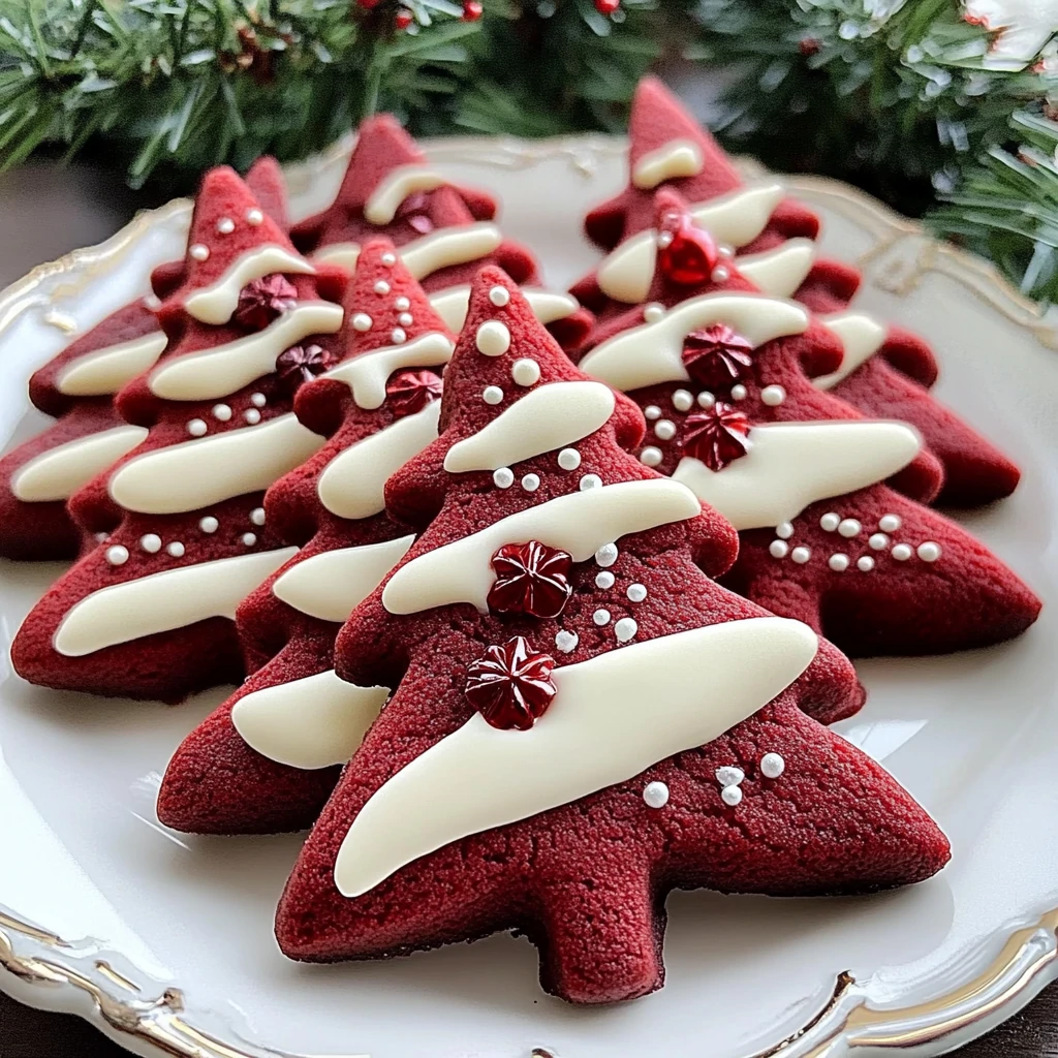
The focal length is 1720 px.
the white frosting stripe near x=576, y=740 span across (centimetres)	1.4
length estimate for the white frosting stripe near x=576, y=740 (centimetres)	5.8
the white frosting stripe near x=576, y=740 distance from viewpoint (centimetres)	19.1
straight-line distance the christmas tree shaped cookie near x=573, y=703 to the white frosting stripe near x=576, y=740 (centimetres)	0.4
